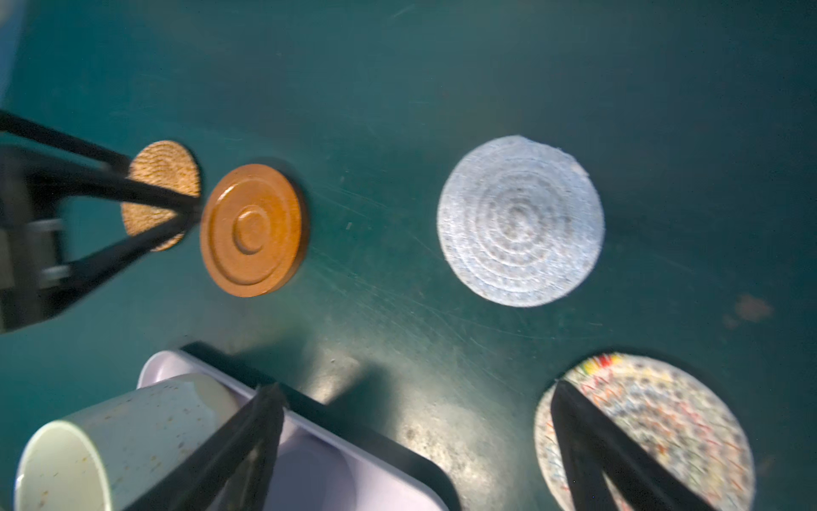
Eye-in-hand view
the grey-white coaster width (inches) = 4
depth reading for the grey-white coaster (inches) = 8
